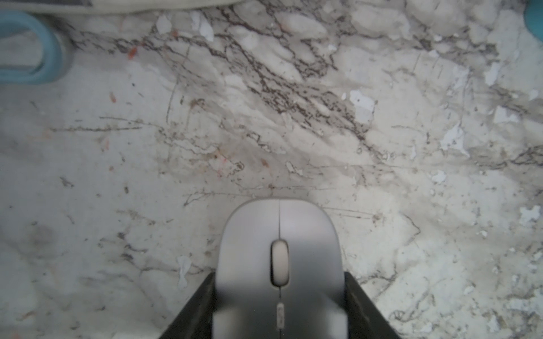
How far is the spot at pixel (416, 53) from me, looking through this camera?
10.6 centimetres
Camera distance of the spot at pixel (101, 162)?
9.0 centimetres
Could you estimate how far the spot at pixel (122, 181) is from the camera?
9.1 centimetres
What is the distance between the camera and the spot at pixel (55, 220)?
8.9 centimetres
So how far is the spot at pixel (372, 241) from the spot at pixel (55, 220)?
15.9 centimetres
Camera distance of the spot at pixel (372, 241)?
10.7 centimetres
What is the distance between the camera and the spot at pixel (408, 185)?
10.9 centimetres
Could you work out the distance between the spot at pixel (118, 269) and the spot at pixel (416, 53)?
18.9 centimetres
